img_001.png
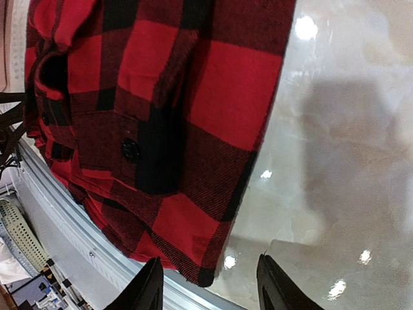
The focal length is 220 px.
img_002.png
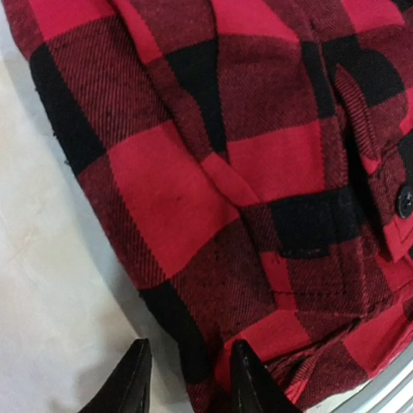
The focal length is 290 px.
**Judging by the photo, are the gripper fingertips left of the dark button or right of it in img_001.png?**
right

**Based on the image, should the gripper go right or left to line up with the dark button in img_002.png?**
right

